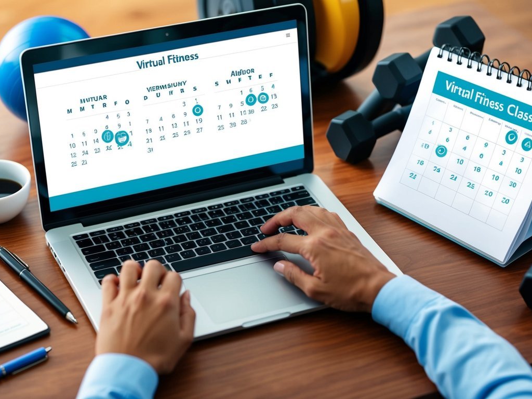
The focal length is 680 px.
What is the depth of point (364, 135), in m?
1.230
